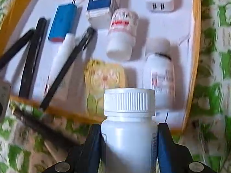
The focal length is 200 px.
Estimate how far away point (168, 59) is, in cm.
20.6
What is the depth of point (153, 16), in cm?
26.4
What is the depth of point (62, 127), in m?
0.236
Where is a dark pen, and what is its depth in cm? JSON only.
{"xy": [47, 126], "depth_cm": 23.5}
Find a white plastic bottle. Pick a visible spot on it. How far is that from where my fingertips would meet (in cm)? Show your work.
Where the fingertips would meet: at (128, 134), depth ≈ 12.9 cm
White plastic bottle: at (129, 146), depth ≈ 10.0 cm
Forward = object depth - fingertip depth = 10.0 - 12.9 = -2.9 cm
Right of the fingertips ≈ 0.0 cm
Down from the fingertips ≈ -0.2 cm
Straight-line distance = √(forward² + right² + down²) = √((-2.9)² + 0.0² + (-0.2)²) = 2.9 cm
